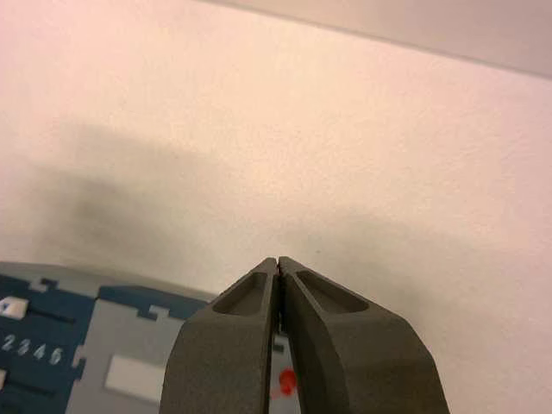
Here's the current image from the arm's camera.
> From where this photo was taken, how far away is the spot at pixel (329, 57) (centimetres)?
About 39.5cm
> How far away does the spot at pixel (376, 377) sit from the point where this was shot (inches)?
About 2.8in
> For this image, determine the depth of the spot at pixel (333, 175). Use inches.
About 14.4in
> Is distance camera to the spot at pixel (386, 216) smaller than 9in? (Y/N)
N
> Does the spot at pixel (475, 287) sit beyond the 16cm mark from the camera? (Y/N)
Y
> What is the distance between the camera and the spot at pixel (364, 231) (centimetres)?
About 35.2cm
